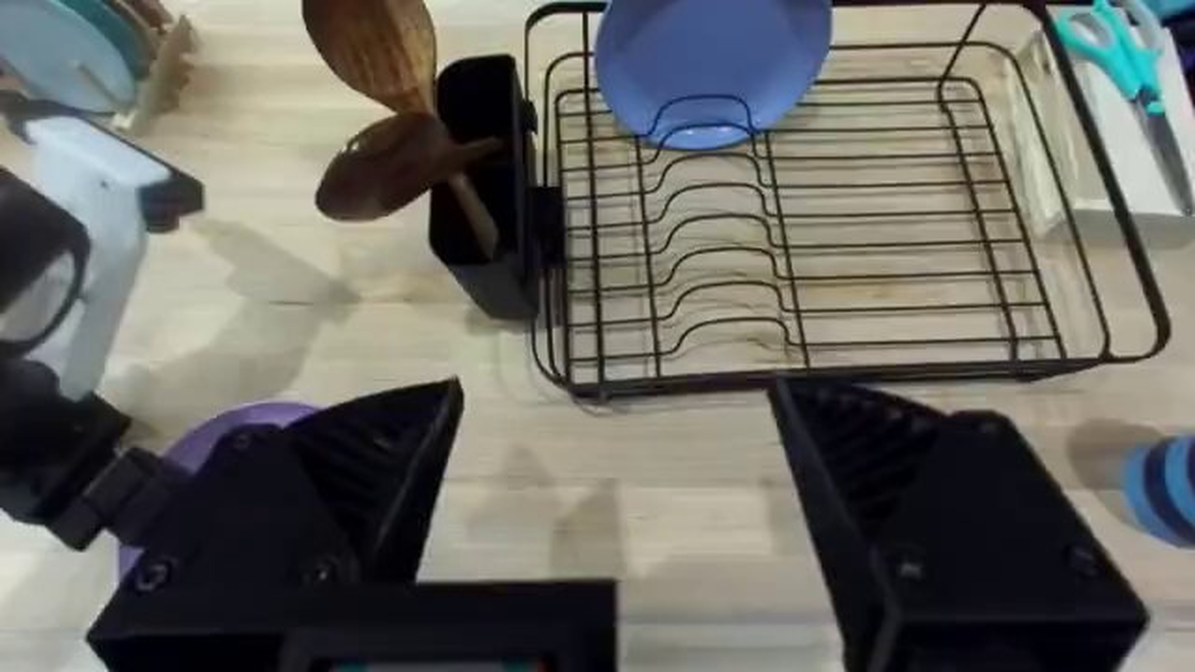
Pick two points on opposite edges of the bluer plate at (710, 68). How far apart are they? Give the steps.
Real size: about 17.2 cm
Edges: (596, 75), (816, 75)
Size in pixels = 816 - 596 = 220 px
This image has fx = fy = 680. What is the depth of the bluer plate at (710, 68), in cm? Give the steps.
Distance = focal length * real size / size in pixels = 680 * 17.2 / 220 = 53.2 cm
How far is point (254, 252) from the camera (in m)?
0.534
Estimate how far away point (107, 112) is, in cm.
56.9
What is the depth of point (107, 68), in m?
0.527
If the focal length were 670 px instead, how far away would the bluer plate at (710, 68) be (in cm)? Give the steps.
Distance = focal length * real size / size in pixels = 670 * 17.2 / 220 = 52.4 cm
